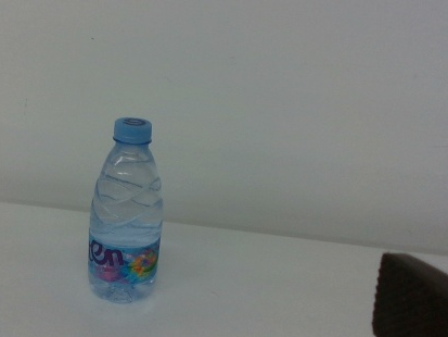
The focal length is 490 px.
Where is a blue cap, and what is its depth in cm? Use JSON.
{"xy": [131, 128], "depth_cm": 39.5}
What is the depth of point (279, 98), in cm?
60.0
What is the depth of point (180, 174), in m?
0.65
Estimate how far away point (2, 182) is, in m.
0.67
